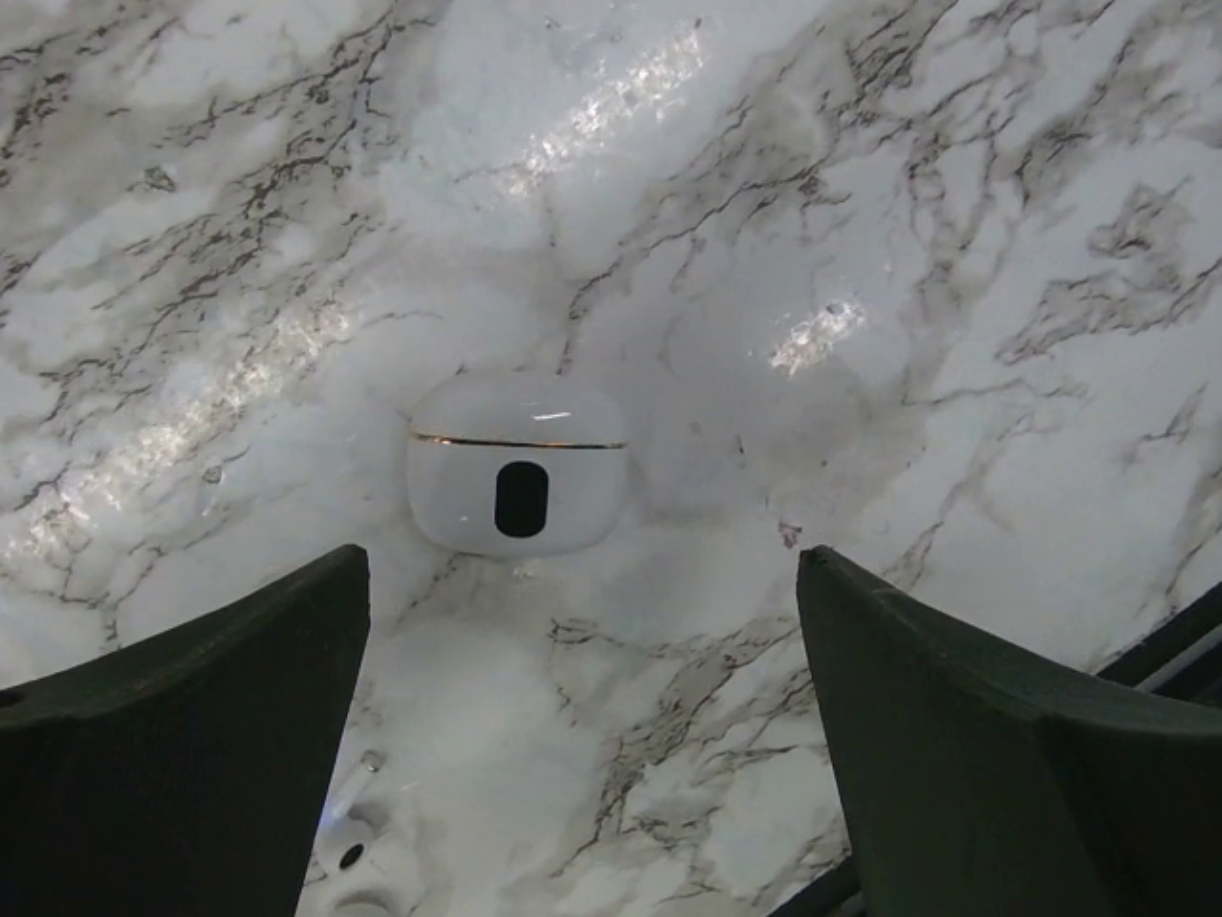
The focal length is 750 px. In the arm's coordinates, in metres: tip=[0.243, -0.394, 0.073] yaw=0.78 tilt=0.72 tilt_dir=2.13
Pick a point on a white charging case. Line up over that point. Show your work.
White charging case: at (516, 453)
Spot straight below the gripper: (565, 522)
Error right in the picture ≈ -0.011 m
Error up in the picture ≈ 0.017 m
Picture right, in the arm's axes = (cos(yaw), sin(yaw)) = (cos(0.78), sin(0.78)) = (0.711, 0.703)
Picture up, in the arm's axes = (-sin(yaw), cos(yaw)) = (-0.703, 0.711)
Move = error right × picture right + error up × picture up = -0.011 × (0.711, 0.703) + 0.017 × (-0.703, 0.711) = (-0.020, 0.004) m
Target = tip + move = (0.243, -0.394) + (-0.020, 0.004) = (0.223, -0.390) m
Length of the move = √((-0.020)² + 0.004²) = 0.02040 m
Lined up before moving (within 0.02 m)? 0.02040 ≥ 0.02, so no
